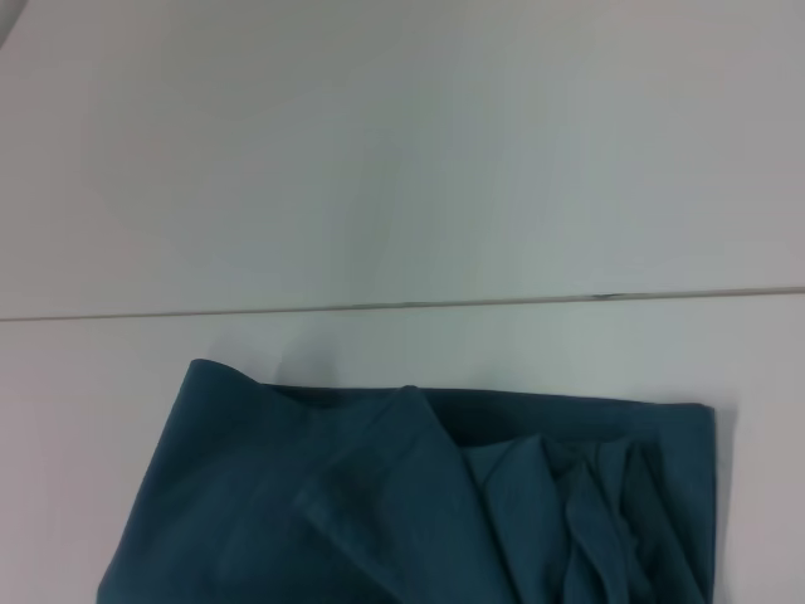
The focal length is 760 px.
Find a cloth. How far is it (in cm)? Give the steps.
Pixel: (283, 493)
Edges: (144, 482), (715, 482)
Size in the image = 715 - 144 = 571 px
Actual size ≈ 25.1 cm
Distance from the camera = focal length * actual size / size in the image = 760 * 25.1 / 571 = 33.4 cm
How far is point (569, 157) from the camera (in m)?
0.44
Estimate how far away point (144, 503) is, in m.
0.35
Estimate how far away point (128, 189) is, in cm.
61.5
